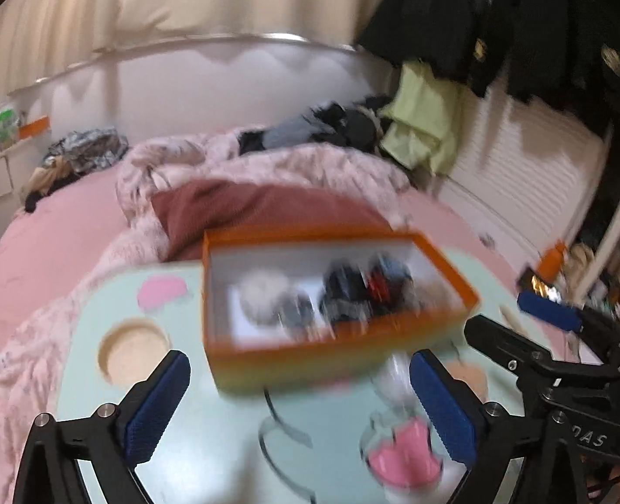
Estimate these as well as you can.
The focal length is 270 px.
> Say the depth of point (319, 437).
0.164 m
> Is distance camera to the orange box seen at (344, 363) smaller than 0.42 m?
yes
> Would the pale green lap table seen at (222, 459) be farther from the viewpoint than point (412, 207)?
no
